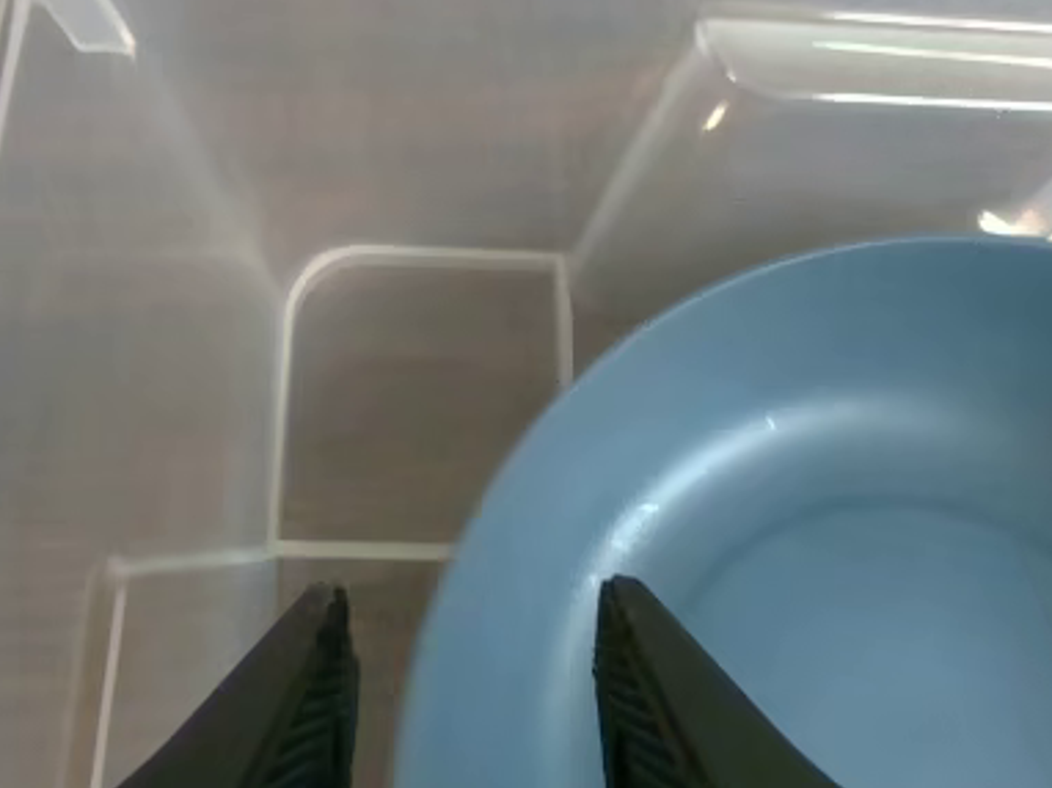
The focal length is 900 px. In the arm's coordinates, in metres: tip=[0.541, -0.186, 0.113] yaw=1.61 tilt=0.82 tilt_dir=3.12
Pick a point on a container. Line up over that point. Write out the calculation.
Container: at (290, 304)
Spot straight below the gripper: (448, 638)
Error right in the picture ≈ -0.041 m
Error up in the picture ≈ 0.079 m
Picture right, in the arm's axes = (cos(yaw), sin(yaw)) = (cos(1.61), sin(1.61)) = (-0.039, 0.999)
Picture up, in the arm's axes = (-sin(yaw), cos(yaw)) = (-0.999, -0.039)
Move = error right * picture right + error up * picture up = -0.041 * (-0.039, 0.999) + 0.079 * (-0.999, -0.039) = (-0.077, -0.044) m
Goal = tip + move = (0.541, -0.186) + (-0.077, -0.044) = (0.464, -0.230) m
Length of the move = sqrt((-0.077)^2 + (-0.044)^2) = 0.089 m
Already lined up (within 0.02 m)? 0.089 >= 0.02, so no
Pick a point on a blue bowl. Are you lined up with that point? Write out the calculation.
Blue bowl: at (962, 464)
Spot straight below the gripper: (448, 638)
Error right in the picture ≈ 0.066 m
Error up in the picture ≈ 0.021 m
Picture right, in the arm's axes = (cos(yaw), sin(yaw)) = (cos(1.61), sin(1.61)) = (-0.039, 0.999)
Picture up, in the arm's axes = (-sin(yaw), cos(yaw)) = (-0.999, -0.039)
Move = error right * picture right + error up * picture up = 0.066 * (-0.039, 0.999) + 0.021 * (-0.999, -0.039) = (-0.024, 0.065) m
Goal = tip + move = (0.541, -0.186) + (-0.024, 0.065) = (0.517, -0.121) m
Length of the move = sqrt((-0.024)^2 + 0.065^2) = 0.069 m
Lined up (within 0.02 m)? 0.069 >= 0.02, so no
